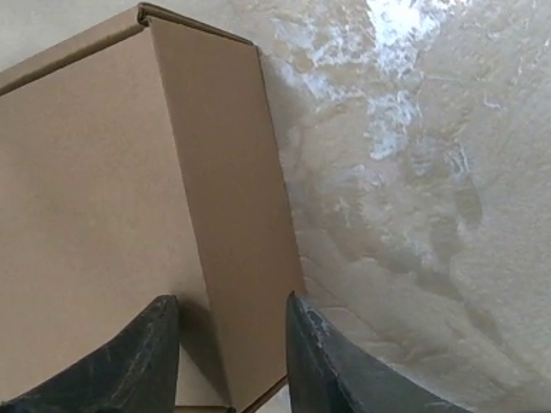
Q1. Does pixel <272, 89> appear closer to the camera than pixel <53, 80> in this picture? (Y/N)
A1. N

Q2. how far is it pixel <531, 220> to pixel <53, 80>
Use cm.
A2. 14.1 centimetres

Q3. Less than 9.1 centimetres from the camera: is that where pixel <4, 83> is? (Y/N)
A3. N

